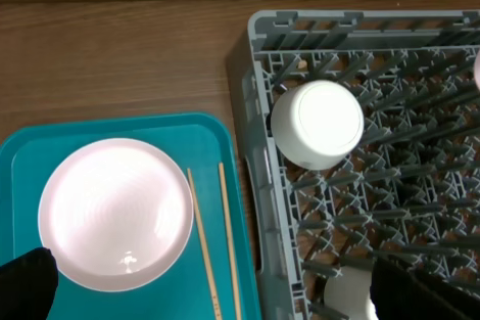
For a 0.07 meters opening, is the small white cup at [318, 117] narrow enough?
No
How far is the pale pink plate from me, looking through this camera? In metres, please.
0.425
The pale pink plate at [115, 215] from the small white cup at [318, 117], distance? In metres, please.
0.281
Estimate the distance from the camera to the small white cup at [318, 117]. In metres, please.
0.400
